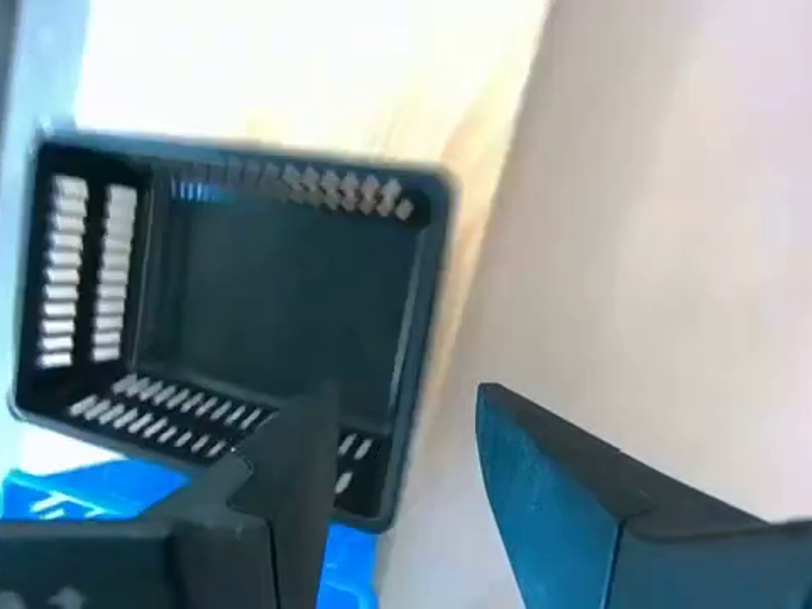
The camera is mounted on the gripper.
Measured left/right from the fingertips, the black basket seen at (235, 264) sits 7.3 cm to the left.
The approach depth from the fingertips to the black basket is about 17.3 cm.
